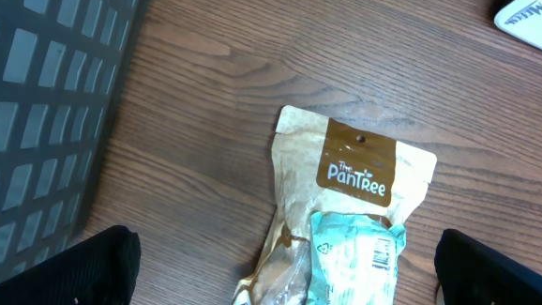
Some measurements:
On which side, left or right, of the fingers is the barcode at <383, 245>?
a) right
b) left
a) right
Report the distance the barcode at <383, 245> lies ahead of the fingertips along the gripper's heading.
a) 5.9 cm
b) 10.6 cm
b) 10.6 cm
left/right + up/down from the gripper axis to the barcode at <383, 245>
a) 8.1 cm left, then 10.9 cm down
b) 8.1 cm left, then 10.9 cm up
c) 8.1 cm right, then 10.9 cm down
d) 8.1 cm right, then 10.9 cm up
c) 8.1 cm right, then 10.9 cm down
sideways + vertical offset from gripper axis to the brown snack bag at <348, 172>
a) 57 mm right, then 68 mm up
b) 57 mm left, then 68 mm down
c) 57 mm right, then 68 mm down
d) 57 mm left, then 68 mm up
c) 57 mm right, then 68 mm down
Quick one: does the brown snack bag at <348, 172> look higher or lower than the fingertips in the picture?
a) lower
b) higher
b) higher
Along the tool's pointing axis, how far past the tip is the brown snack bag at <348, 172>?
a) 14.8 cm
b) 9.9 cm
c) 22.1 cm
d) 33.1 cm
a) 14.8 cm
